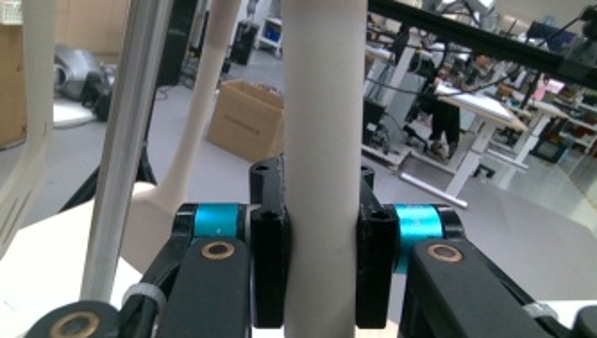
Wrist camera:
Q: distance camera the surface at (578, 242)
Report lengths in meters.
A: 3.32
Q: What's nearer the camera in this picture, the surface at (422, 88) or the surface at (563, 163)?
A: surface at (422, 88)
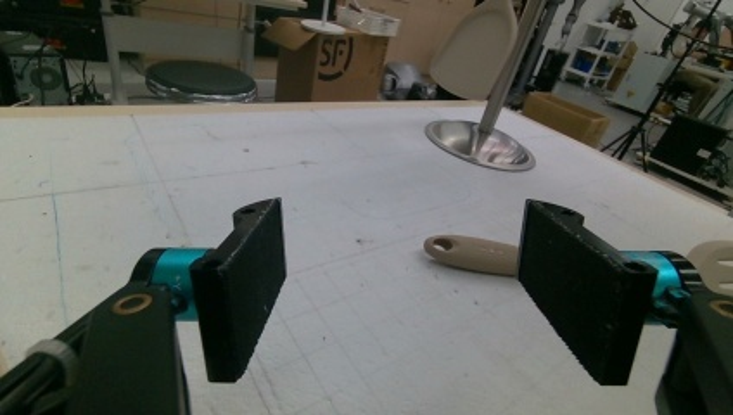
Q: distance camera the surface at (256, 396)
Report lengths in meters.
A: 0.16
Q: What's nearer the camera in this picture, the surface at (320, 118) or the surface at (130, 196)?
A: surface at (130, 196)
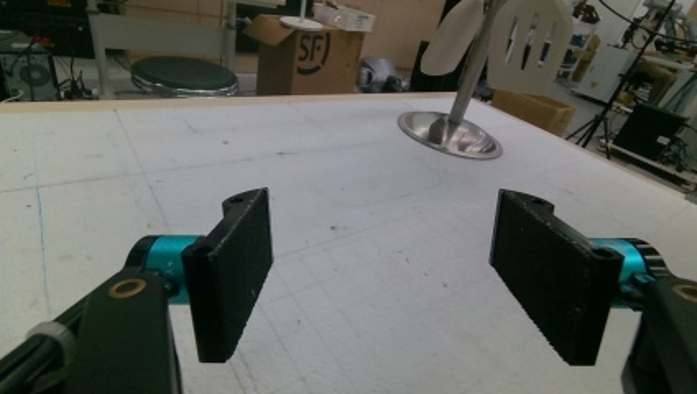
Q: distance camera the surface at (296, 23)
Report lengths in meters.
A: 1.67
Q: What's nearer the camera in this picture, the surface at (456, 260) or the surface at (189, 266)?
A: surface at (189, 266)
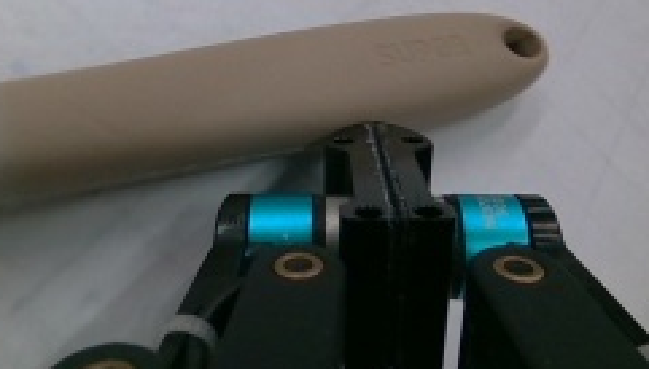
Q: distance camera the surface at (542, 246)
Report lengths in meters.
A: 0.08
